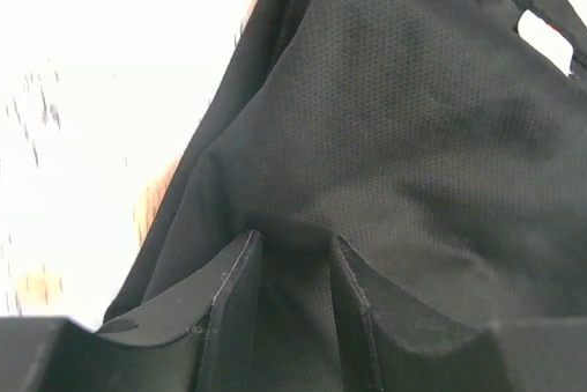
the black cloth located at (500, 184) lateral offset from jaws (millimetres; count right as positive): 78
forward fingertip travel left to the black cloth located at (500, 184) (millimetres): 27
